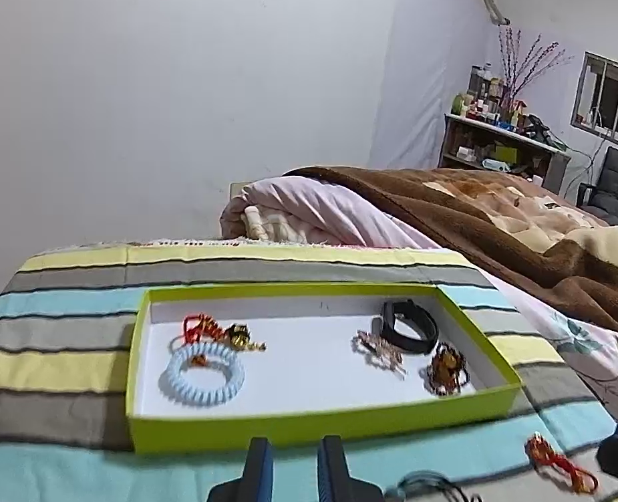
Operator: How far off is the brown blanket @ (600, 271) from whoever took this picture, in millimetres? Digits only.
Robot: 671
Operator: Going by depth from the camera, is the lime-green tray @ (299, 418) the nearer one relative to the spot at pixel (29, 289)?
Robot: Yes.
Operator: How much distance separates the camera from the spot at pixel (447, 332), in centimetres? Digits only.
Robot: 37.2
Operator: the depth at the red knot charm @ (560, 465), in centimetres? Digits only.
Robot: 22.8
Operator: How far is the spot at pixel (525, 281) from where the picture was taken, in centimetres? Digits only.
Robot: 68.6
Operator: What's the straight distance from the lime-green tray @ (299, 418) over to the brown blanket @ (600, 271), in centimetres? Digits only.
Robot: 74.1
